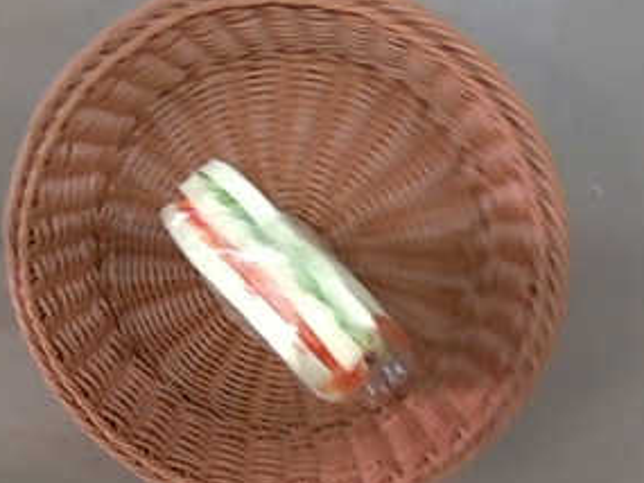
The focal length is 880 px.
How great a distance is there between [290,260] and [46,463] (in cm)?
24.3

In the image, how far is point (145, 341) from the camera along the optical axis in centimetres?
51.8

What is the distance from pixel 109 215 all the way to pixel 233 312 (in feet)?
0.297

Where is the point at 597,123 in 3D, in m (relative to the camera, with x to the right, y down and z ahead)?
(0.154, -0.065, 0.495)

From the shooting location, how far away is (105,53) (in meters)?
0.448

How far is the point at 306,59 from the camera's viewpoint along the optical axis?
0.484 m

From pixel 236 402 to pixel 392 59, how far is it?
0.717 ft

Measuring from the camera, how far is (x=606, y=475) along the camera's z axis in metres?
0.532

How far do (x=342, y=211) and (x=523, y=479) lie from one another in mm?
205

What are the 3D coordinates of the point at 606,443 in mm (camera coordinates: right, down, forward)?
(175, 124, 529)

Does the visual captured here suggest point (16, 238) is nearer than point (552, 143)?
Yes

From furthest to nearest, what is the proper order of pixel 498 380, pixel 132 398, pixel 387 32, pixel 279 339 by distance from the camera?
pixel 132 398 → pixel 498 380 → pixel 387 32 → pixel 279 339

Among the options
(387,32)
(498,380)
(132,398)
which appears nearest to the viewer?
(387,32)

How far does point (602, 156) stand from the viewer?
49.8cm

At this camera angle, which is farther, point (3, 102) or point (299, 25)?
point (3, 102)

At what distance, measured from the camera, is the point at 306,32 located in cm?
46.5

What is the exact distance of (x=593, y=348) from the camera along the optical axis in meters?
0.518

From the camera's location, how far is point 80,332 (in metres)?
0.495

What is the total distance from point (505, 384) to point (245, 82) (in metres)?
0.216

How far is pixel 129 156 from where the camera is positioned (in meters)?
0.497

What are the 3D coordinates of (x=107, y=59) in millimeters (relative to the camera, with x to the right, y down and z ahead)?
(-106, -89, 442)

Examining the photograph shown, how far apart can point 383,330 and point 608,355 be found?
183 millimetres

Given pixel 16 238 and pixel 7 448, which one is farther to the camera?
pixel 7 448
